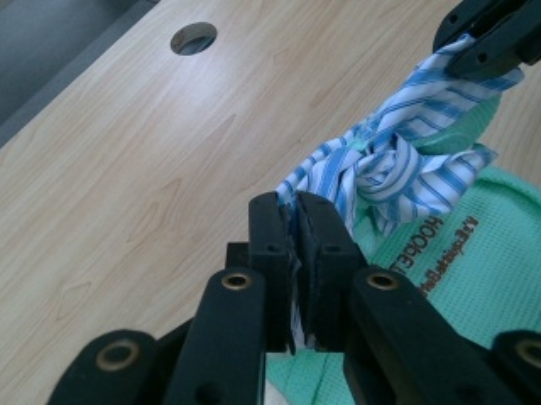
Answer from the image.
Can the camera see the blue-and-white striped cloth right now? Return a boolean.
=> True
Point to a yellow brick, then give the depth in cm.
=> I can't find the yellow brick in this picture.
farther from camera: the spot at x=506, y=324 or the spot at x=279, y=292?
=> That's the spot at x=506, y=324.
